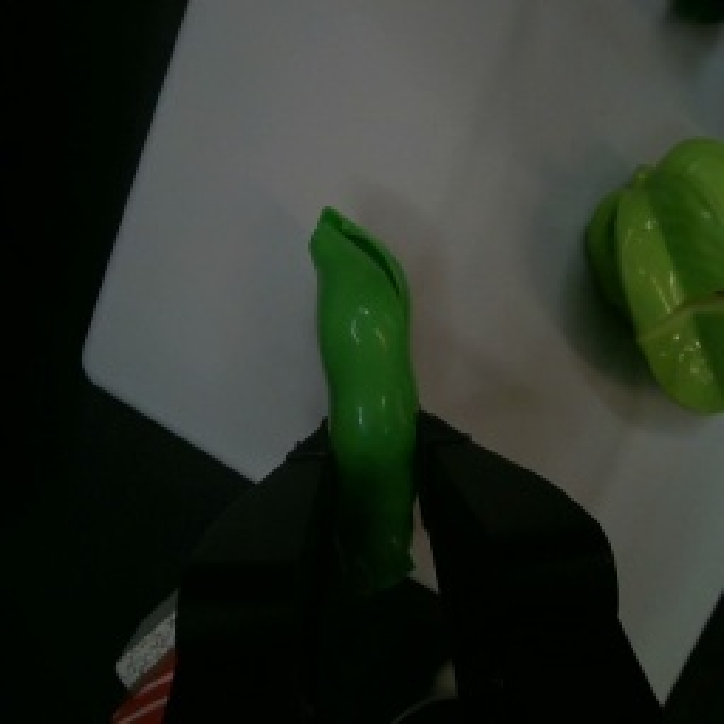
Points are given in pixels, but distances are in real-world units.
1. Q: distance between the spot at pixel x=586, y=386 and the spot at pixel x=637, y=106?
7.5 centimetres or so.
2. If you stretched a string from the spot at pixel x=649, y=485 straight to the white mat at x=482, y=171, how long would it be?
~11.5 centimetres
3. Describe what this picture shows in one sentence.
A dark gripper holds a shiny green pod-shaped object over a white board, with a ridged yellow-green object lying at the right.
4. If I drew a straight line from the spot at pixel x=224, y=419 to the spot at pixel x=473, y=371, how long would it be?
It comes to 9.6 centimetres.
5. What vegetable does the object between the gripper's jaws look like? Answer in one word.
Pea
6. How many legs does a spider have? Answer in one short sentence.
A spider has eight legs.
